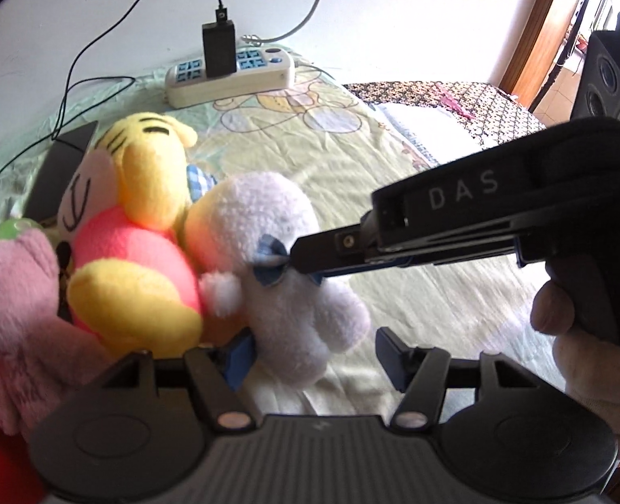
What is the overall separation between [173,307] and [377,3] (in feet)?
2.275

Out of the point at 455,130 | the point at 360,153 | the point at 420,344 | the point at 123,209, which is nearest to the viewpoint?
the point at 123,209

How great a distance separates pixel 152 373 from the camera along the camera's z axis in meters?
0.078

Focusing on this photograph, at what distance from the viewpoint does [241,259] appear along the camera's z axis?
0.469 ft

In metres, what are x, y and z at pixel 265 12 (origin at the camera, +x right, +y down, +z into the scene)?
(-0.087, -0.430, 0.412)

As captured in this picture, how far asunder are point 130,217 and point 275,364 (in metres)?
0.102

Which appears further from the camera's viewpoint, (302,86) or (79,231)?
(302,86)

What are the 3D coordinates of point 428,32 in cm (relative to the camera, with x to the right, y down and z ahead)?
(29.9, -57.6, 58.8)

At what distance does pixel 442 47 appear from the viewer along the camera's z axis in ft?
2.105

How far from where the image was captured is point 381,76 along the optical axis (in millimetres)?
663

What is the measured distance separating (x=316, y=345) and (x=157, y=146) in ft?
0.409

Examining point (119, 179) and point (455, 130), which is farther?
point (455, 130)

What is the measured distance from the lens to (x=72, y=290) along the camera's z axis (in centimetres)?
8.4

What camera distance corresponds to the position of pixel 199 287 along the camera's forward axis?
0.446 ft

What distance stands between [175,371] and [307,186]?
198mm

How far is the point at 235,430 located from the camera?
0.187ft

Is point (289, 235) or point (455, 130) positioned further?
point (455, 130)

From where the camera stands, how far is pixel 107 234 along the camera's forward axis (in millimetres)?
126

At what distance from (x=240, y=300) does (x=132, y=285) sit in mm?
58

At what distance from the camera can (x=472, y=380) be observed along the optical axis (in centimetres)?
8.3

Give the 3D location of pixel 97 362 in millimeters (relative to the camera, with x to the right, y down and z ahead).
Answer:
(-93, 47, 101)

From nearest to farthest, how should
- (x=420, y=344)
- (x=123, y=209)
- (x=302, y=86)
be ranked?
(x=123, y=209) → (x=420, y=344) → (x=302, y=86)

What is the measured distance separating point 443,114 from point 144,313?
0.702 meters
